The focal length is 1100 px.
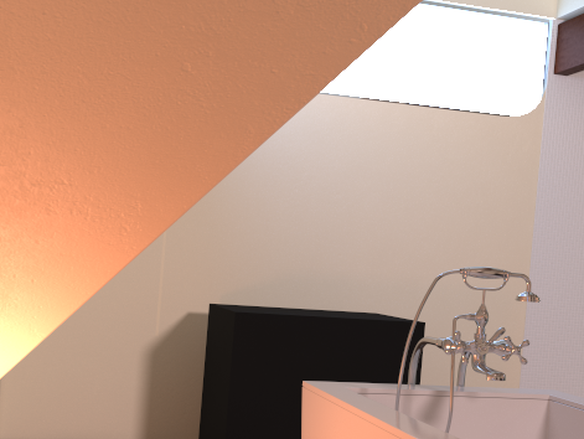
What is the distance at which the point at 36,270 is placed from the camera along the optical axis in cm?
218

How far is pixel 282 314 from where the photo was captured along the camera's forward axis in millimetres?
4826

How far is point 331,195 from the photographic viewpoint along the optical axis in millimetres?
6030

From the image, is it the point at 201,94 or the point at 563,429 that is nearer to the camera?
the point at 201,94

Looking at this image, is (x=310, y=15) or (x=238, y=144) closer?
(x=310, y=15)

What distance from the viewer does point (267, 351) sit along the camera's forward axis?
480 centimetres

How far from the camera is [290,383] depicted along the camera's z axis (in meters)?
4.82

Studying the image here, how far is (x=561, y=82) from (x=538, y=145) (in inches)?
15.6

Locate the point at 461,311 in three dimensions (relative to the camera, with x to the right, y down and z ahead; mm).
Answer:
(962, 522, 6170)

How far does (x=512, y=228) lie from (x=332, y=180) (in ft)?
3.59

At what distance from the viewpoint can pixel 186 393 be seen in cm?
584

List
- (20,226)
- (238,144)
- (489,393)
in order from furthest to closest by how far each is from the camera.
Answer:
(489,393), (20,226), (238,144)

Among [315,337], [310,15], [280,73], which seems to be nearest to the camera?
[310,15]

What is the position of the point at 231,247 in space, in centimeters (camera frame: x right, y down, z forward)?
(-32, 15, 590)

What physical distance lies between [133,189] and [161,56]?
36cm

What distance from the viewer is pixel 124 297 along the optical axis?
5.78 metres

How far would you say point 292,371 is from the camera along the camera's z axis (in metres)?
4.82

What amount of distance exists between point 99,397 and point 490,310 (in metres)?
2.20

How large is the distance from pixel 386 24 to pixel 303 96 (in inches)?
7.9

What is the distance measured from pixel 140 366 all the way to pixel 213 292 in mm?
540

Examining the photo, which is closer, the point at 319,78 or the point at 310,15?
the point at 310,15

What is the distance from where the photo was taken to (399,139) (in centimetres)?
613

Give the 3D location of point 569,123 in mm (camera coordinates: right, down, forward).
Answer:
(1617, -565, 6343)
